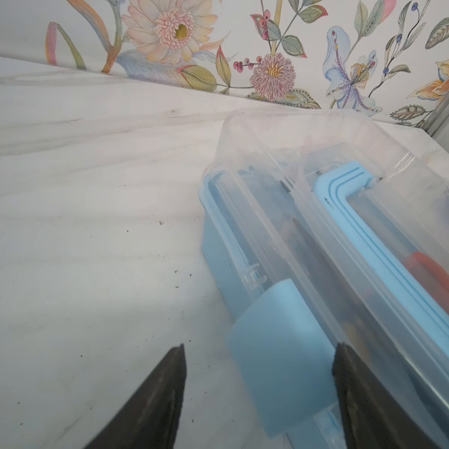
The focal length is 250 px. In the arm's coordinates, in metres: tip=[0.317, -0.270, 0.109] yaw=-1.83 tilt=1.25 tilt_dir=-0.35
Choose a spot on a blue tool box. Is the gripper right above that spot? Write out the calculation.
Blue tool box: at (348, 250)
Going straight down, the gripper lands at: (216, 413)
Error right in the image ≈ 0.037 m
Error up in the image ≈ 0.042 m
Image right, in the arm's axes = (cos(yaw), sin(yaw)) = (cos(-1.83), sin(-1.83)) = (-0.256, -0.967)
Image up, in the arm's axes = (-sin(yaw), cos(yaw)) = (0.967, -0.256)
Move = error right × image right + error up × image up = 0.037 × (-0.256, -0.967) + 0.042 × (0.967, -0.256) = (0.031, -0.047) m
Target = tip + move = (0.317, -0.270) + (0.031, -0.047) = (0.348, -0.317) m
Length of the move = √(0.031² + (-0.047)²) = 0.056 m
Lined up (within 0.02 m)? 0.056 ≥ 0.02, so no
